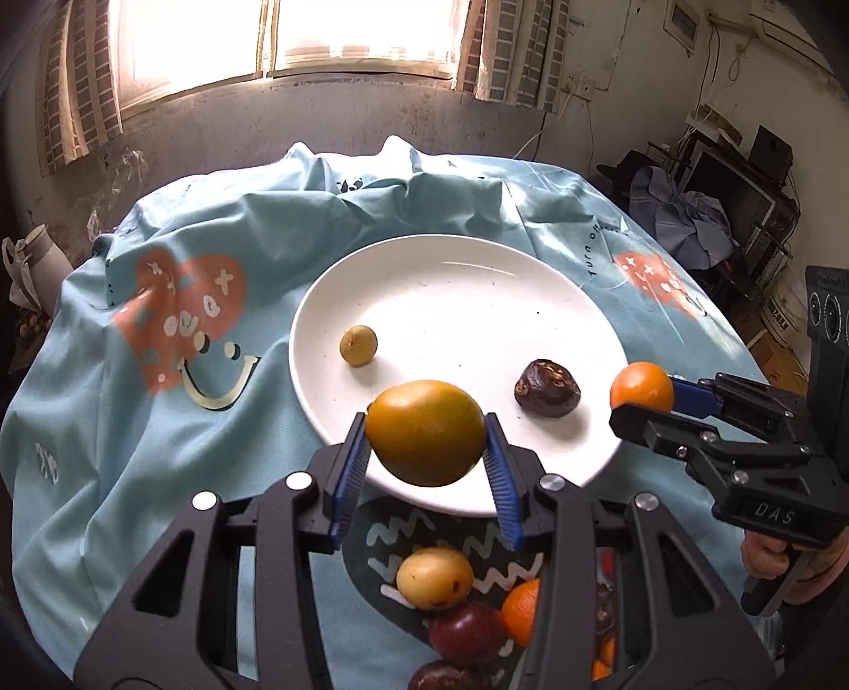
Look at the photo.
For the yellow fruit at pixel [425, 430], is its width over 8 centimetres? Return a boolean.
false
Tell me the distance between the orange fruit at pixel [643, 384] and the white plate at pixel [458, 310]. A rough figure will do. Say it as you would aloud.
eighteen centimetres
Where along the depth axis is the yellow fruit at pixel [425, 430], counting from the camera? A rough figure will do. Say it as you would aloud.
ten centimetres
